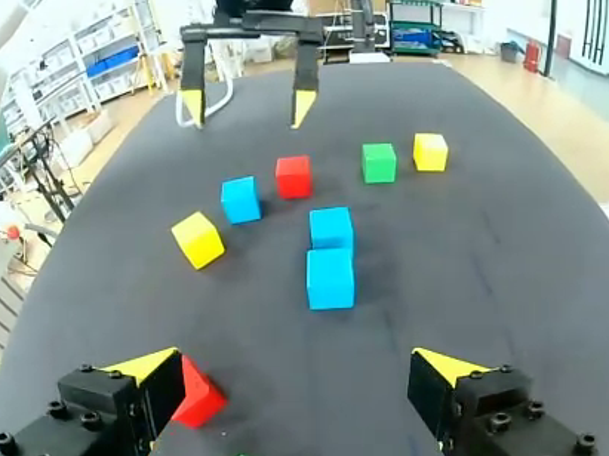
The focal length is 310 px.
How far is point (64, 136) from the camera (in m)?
2.721
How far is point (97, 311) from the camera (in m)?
0.232
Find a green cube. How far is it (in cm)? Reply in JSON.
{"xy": [378, 154], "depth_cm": 28.9}
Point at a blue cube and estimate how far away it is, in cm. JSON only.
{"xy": [240, 196], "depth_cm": 26.9}
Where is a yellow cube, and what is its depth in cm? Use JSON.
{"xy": [197, 236], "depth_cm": 23.9}
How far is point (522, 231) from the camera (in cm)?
24.0
